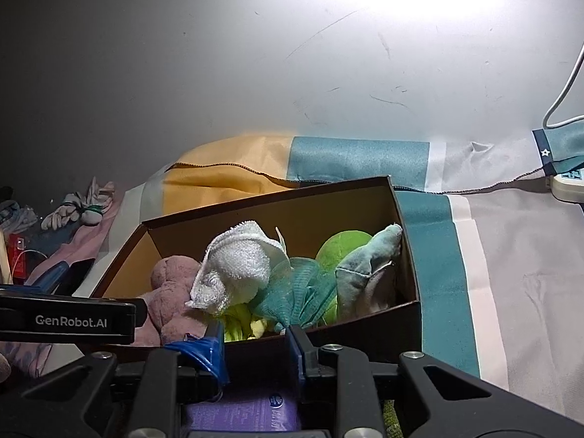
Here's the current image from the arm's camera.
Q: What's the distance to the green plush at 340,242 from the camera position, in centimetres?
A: It's about 37.7 cm away.
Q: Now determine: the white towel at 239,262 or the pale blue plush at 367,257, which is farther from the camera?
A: Farther: the white towel
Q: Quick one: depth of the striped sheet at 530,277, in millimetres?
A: Its depth is about 325 mm.
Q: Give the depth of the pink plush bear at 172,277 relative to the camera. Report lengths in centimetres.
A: It's 39.0 cm away.
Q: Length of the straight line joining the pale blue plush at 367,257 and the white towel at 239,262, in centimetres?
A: The distance is about 11.8 cm.
